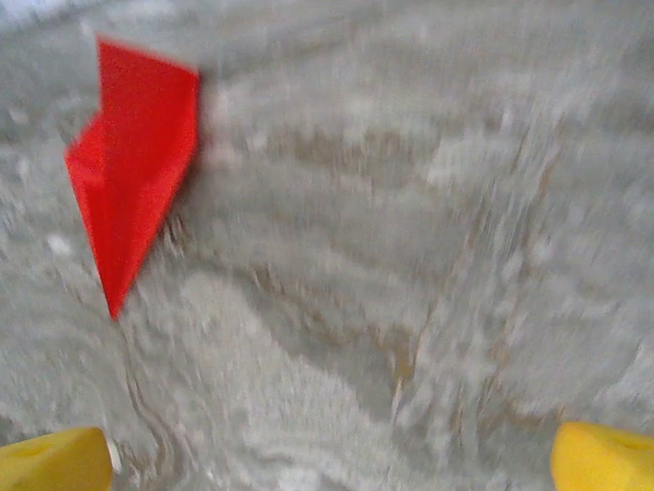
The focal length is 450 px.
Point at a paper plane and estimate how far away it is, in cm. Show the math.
Position in the image: (127, 164)
Edges: (98, 269), (157, 56)
Size in pixels = √((157 - 98)² + (269 - 56)²) = 221 px
Real size ≈ 16.4 cm
Depth = focal length · real size / size in pixels = 450 · 16.4 / 221 = 33.4 cm
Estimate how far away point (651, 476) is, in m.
0.068
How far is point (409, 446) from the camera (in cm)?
22.8
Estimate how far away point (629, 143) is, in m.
0.235
